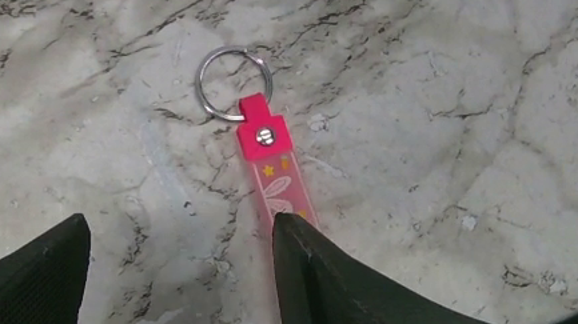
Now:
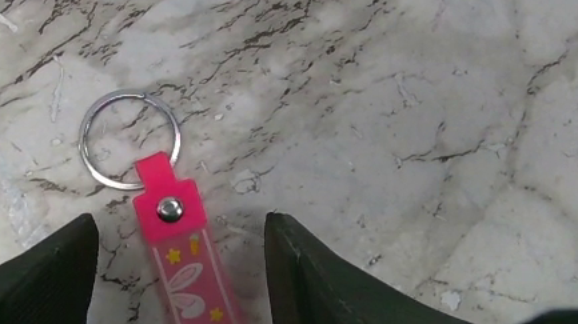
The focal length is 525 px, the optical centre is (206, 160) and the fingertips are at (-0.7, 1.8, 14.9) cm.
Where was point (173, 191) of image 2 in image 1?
[267, 122]
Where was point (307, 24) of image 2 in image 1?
[364, 10]
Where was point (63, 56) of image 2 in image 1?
[183, 18]
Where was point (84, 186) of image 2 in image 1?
[197, 116]
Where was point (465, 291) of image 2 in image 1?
[479, 216]
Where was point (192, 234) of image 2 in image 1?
[283, 155]
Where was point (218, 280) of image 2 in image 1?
[303, 189]
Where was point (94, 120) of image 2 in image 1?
[206, 68]
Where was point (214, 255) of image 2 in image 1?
[299, 171]
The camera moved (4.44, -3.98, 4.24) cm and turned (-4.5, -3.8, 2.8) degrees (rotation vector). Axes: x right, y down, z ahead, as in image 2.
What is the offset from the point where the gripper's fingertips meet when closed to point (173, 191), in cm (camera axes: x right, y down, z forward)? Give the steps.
In image 1: (267, 122)
Lens distortion: small
Without the rotation = (267, 122) rotated by (4.5, 3.8, -2.8) degrees = (300, 76)
Parallax in x = 300 - 173 = 127 px
Pixels from centre = 300 - 206 = 94 px
Depth = (focal length × move right - pixels from centre × move ahead) / parallax = (525 × 4.44 - 94 × 4.24) / 127 = (2331 - 398.56) / 127 = 1932.44 / 127 = 15.2 cm
Right of the camera = (x - centre x) × depth / focal length = (173 - 206) × 15.2 / 525 = -1.0 cm
Down from the camera = (y - centre y) × depth / focal length = (191 - 160) × 15.2 / 525 = 0.9 cm
From the fingertips = (right, down, depth) - fingertips = (-1.0, 0.9, 15.2) - (-0.7, 1.8, 14.9) = (-0.3, -0.9, 0.3) cm
If I closed now, would that point be between the fingertips? maybe
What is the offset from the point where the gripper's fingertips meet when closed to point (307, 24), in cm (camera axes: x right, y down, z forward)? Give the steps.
In image 1: (364, 10)
Lens distortion: small
Without the rotation = (364, 10) rotated by (4.5, 3.8, -2.8) degrees = (399, -49)
Parallax in x = 399 - 307 = 92 px
Pixels from centre = 399 - 206 = 193 px
Depth = (focal length × move right - pixels from centre × move ahead) / parallax = (525 × 4.44 - 193 × 4.24) / 92 = (2331 - 818.32) / 92 = 1512.68 / 92 = 16.4 cm
Right of the camera = (x - centre x) × depth / focal length = (307 - 206) × 16.4 / 525 = 3.2 cm
Down from the camera = (y - centre y) × depth / focal length = (24 - 160) × 16.4 / 525 = -4.2 cm
From the fingertips = (right, down, depth) - fingertips = (3.2, -4.2, 16.4) - (-0.7, 1.8, 14.9) = (3.9, -6.0, 1.5) cm
If I closed now, would that point be between the fingertips? no
